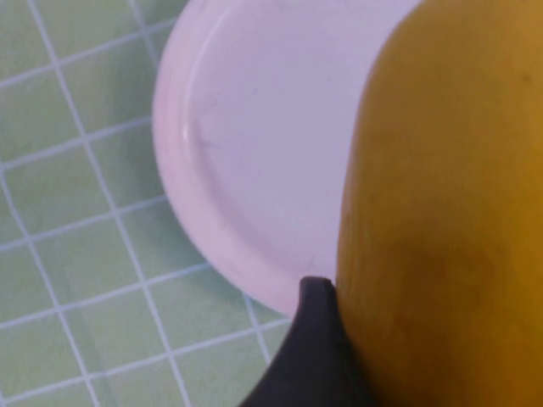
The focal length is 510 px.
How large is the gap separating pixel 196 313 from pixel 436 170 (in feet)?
0.68

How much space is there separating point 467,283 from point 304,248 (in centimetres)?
18.0

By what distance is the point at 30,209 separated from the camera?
0.27 metres

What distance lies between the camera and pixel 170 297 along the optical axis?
0.27 metres

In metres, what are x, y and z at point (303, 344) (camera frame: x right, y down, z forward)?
(0.006, 0.022, 0.083)

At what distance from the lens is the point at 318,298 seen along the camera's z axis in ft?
0.33

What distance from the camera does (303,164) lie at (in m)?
0.25

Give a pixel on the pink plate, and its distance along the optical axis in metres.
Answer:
(255, 152), 0.256 metres

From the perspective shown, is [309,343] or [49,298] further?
[49,298]

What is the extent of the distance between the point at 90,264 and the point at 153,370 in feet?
0.21

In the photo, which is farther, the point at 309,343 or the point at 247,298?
the point at 247,298

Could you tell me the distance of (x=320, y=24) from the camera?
0.25 m

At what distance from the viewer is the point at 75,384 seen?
0.28 meters

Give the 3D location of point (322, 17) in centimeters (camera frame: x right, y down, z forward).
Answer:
(2.6, -9.2, 24.5)

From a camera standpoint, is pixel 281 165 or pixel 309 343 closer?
pixel 309 343

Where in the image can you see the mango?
[441,213]

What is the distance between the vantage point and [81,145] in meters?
0.27

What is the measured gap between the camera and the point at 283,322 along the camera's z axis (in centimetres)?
26.6
